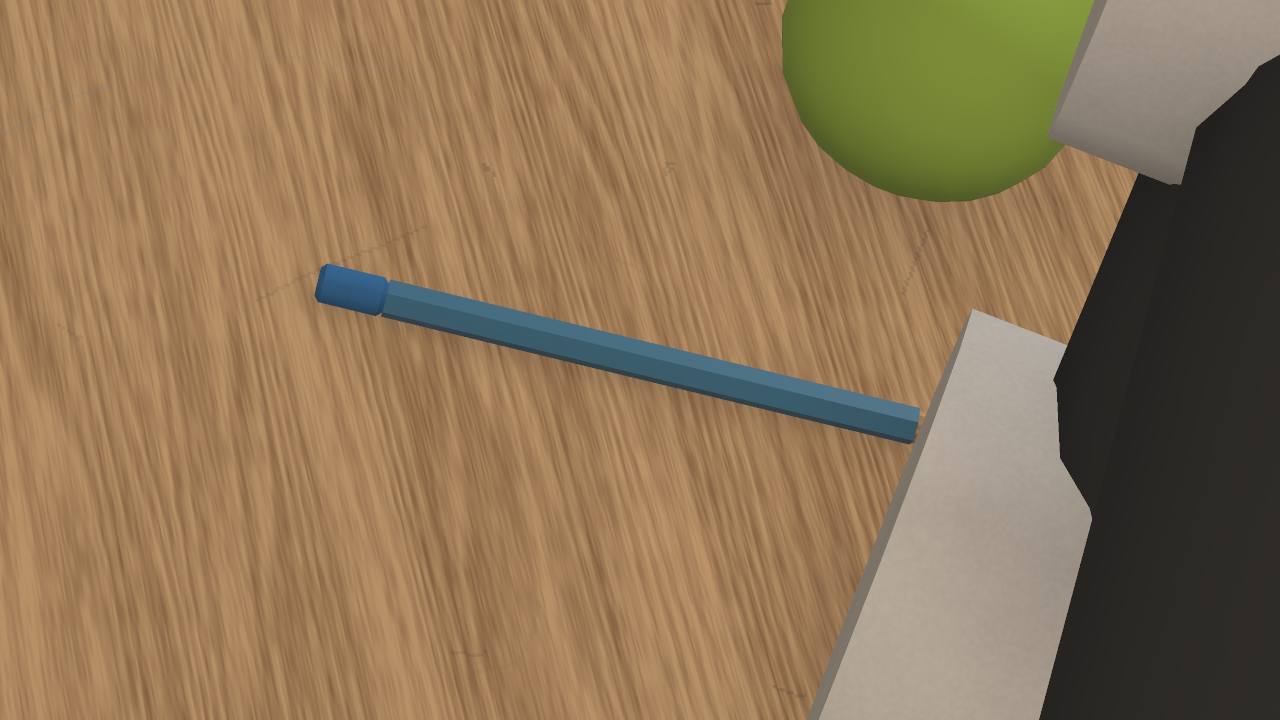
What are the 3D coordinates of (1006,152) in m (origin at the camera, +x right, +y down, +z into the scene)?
(0.073, -0.041, 0.911)

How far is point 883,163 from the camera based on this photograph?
3.000ft

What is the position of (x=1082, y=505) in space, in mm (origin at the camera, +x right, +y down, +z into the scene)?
(56, 18, 578)

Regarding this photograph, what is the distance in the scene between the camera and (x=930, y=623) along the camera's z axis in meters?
0.573

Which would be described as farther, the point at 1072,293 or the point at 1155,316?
the point at 1072,293

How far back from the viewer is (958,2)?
0.900 meters

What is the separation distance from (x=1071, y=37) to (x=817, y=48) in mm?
50

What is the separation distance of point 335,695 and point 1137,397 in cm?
32.7

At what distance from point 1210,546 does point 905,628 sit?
3.35 inches

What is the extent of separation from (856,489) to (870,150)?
0.073 m

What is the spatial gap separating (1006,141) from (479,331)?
0.371ft

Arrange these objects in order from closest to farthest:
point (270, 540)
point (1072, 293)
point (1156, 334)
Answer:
point (1156, 334)
point (270, 540)
point (1072, 293)

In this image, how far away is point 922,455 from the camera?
578mm

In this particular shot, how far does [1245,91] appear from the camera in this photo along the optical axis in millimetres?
531

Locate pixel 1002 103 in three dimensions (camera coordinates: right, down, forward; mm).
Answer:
(71, -51, 903)

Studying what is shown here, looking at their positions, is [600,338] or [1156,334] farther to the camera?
[600,338]

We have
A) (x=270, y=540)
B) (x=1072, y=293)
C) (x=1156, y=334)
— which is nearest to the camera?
(x=1156, y=334)

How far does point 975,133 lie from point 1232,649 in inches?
16.80

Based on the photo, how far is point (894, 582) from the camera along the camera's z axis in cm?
57.3

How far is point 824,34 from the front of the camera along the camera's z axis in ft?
2.984

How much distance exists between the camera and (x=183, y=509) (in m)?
0.844

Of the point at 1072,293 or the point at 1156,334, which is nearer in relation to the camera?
the point at 1156,334

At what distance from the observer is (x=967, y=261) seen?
93.4cm
